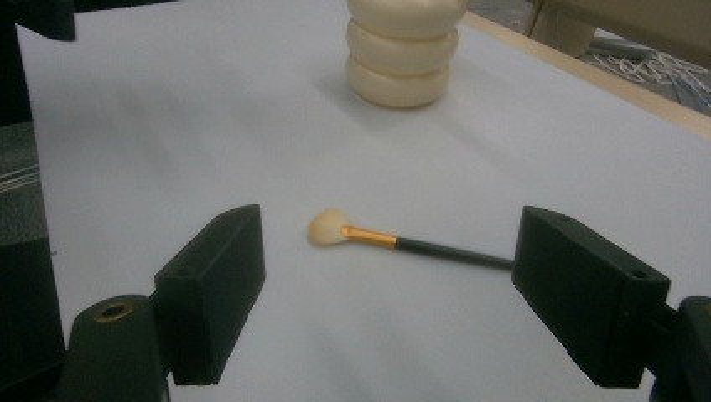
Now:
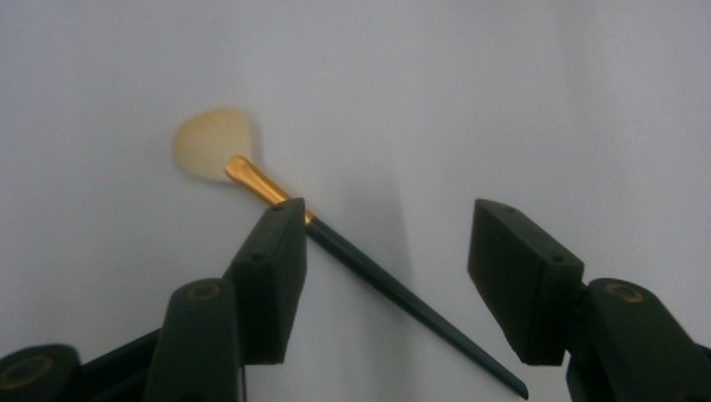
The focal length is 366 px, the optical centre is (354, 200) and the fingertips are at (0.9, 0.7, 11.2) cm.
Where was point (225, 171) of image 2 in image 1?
[342, 234]
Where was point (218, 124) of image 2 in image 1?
[329, 215]
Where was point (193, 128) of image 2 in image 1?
[316, 221]
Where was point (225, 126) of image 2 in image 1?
[332, 215]
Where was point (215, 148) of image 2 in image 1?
[332, 223]
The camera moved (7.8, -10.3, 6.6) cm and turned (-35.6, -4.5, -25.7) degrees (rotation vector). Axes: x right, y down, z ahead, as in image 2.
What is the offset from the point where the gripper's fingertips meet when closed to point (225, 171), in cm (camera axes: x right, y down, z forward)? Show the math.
Match in image 1: (342, 234)
Lens distortion: small
With the camera's turn undone = (342, 234) rotated by (35.6, 4.5, 25.7) degrees = (413, -8)
Disparity in x = 413 - 225 = 188 px
Pixels from centre = 413 - 354 = 59 px
Depth = (focal length * move right - pixels from centre * move ahead) / disparity = (366 * 7.8 - 59 * 6.6) / 188 = (2854.8 - 389.4) / 188 = 2465.4 / 188 = 13.1 cm
Right of the camera = (x - centre x) * depth / focal length = (225 - 354) * 13.1 / 366 = -4.6 cm
Down from the camera = (y - centre y) * depth / focal length = (171 - 200) * 13.1 / 366 = -1.0 cm
Offset = (right, down, depth) - fingertips = (-4.6, -1.0, 13.1) - (0.9, 0.7, 11.2) = (-5.5, -1.7, 1.9) cm
Is that point where the fingertips would close? no
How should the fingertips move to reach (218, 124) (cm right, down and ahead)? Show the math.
Match in image 1: (329, 215)
Lens distortion: small
With the camera's turn undone = (329, 215) rotated by (35.6, 4.5, 25.7) degrees = (410, -39)
Disparity in x = 410 - 218 = 192 px
Pixels from centre = 410 - 354 = 56 px
Depth = (focal length * move right - pixels from centre * move ahead) / disparity = (366 * 7.8 - 56 * 6.6) / 192 = (2854.8 - 369.6) / 192 = 2485.2 / 192 = 12.9 cm
Right of the camera = (x - centre x) * depth / focal length = (218 - 354) * 12.9 / 366 = -4.8 cm
Down from the camera = (y - centre y) * depth / focal length = (124 - 200) * 12.9 / 366 = -2.7 cm
Offset = (right, down, depth) - fingertips = (-4.8, -2.7, 12.9) - (0.9, 0.7, 11.2) = (-5.7, -3.4, 1.7) cm
Is that point where the fingertips would close? no
